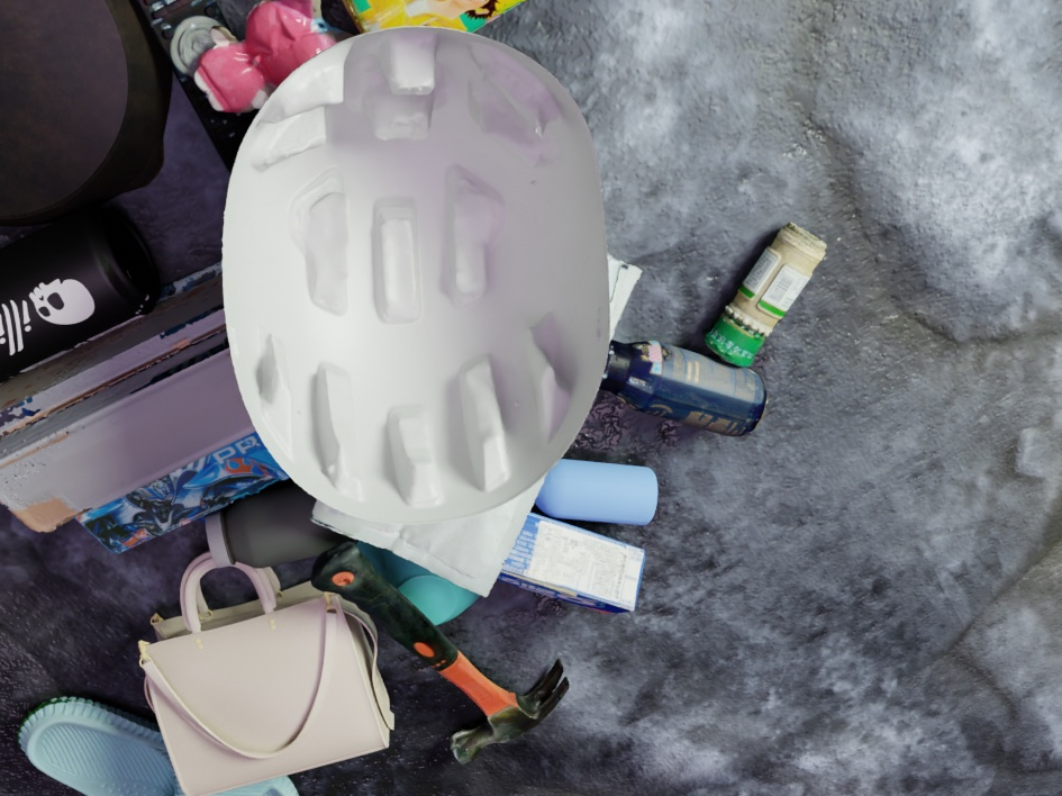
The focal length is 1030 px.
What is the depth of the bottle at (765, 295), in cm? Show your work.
Edges: (809, 232), (721, 359)
True size ≈ 11.6 cm
Size in pixels = √((809 − 721)² + (359 − 232)²) = 155 px
Distance = focal length × true size / size in pixels = 1030 × 11.6 / 155 = 77.1 cm
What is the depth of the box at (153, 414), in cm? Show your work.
Edges: (0, 488), (233, 371)
True size ≈ 19.9 cm
Size in pixels = √((233 − 0)² + (488 − 371)²) = 261 px
Distance = focal length × true size / size in pixels = 1030 × 19.9 / 261 = 78.5 cm
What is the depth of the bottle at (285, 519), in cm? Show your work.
Edges: (209, 548), (315, 500)
True size ≈ 9.1 cm
Size in pixels = √((315 − 209)² + (548 − 500)²) = 116 px
Distance = focal length × true size / size in pixels = 1030 × 9.1 / 116 = 80.8 cm
